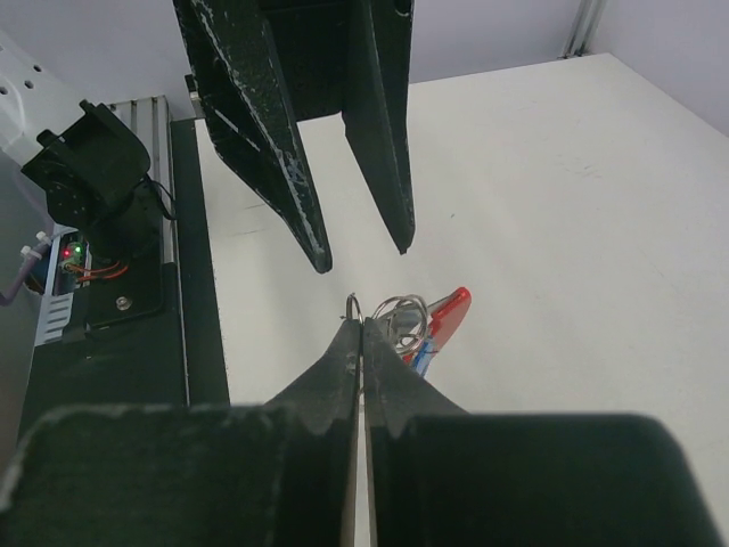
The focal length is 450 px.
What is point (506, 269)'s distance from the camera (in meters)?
0.463

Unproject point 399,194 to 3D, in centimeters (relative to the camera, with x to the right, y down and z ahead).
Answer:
(1.2, -3.0, 15.7)

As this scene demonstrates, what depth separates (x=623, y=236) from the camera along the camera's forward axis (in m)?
0.493

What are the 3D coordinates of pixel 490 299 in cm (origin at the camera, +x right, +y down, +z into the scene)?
(12.3, 1.9, 44.0)

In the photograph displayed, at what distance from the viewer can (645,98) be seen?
0.668 meters

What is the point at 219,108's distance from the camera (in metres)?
0.175

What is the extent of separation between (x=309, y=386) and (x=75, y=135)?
14.47 inches

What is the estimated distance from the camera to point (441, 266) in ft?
1.530

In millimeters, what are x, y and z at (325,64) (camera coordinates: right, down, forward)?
(-16, -84, 174)

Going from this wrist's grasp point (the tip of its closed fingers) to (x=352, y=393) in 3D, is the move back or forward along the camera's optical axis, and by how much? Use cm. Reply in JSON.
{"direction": "back", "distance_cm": 6.1}

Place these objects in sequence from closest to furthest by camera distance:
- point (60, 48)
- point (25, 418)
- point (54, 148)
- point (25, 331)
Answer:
point (54, 148) → point (25, 418) → point (25, 331) → point (60, 48)

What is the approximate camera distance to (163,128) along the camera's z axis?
61.4 cm

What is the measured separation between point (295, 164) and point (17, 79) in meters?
0.314

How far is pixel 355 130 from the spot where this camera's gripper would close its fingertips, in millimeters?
84

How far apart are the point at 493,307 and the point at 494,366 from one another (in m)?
0.065

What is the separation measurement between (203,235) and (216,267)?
57mm

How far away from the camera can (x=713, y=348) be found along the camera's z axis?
0.408 metres

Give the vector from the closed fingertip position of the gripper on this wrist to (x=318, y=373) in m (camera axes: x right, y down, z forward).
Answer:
(-0.009, 0.003, -0.051)

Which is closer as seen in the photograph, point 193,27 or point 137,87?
point 193,27

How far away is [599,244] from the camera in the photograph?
0.486 metres

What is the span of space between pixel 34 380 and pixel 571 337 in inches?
18.86

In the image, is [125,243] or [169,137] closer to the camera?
[125,243]

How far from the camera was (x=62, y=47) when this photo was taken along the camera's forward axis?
583 millimetres

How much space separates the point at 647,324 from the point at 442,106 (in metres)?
0.408

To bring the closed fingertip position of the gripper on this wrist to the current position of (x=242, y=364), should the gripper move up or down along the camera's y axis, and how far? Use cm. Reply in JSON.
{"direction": "down", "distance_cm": 5.7}

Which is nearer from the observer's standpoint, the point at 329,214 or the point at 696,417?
the point at 696,417

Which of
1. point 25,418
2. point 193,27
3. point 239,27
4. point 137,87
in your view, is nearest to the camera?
point 239,27
